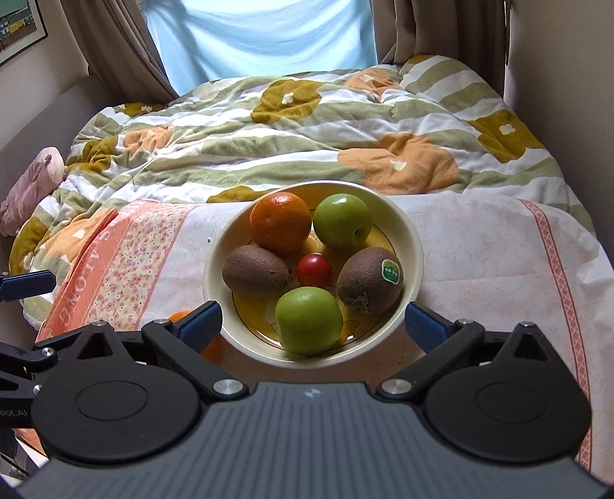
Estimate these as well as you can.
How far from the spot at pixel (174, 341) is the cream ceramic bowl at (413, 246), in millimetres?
about 214 mm

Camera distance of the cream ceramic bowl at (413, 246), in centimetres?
about 24.2 cm

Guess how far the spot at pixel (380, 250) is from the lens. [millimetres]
about 234 mm

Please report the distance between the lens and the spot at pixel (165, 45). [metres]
about 1.203 m

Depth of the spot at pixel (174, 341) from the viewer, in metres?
about 0.075 m

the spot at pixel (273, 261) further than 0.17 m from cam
yes

